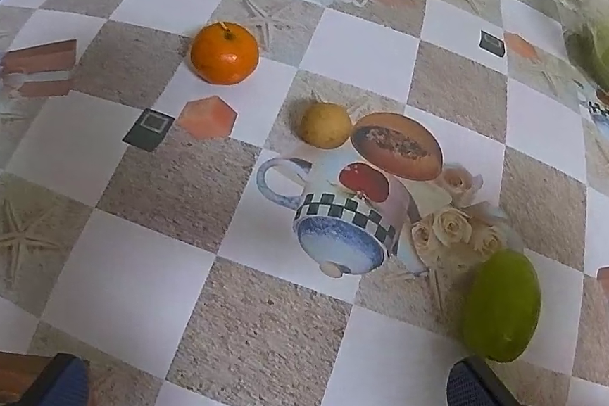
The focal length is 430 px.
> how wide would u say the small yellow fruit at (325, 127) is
2.5 cm
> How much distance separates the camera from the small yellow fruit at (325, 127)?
20.8 cm
